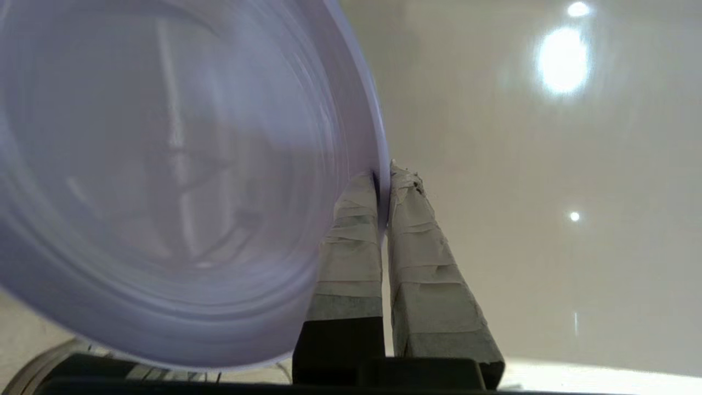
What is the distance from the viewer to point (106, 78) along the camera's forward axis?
0.19 metres

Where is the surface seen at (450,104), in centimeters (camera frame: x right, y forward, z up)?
(5.7, 20.8, 5.6)

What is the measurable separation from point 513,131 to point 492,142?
13mm

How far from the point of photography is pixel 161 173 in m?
0.20

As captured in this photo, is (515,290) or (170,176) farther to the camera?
(515,290)

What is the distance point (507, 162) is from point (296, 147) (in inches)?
5.04

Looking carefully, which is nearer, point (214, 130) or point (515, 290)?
point (214, 130)

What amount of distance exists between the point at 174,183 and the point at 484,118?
184 mm

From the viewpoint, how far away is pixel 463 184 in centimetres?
22.4

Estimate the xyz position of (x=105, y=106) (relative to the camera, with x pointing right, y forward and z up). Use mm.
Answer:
(-136, 190, 51)

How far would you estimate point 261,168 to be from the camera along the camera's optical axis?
0.640 ft

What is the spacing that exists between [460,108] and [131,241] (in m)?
0.21

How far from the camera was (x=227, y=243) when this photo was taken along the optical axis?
0.677ft

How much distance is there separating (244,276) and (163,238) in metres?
0.05

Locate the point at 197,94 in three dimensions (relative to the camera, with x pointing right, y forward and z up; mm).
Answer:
(-85, 189, 56)

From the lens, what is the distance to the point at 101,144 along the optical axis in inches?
7.58

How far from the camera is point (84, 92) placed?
183mm

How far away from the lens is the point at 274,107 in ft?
0.60

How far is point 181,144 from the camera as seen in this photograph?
19.7 cm

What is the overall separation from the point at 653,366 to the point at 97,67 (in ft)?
1.33
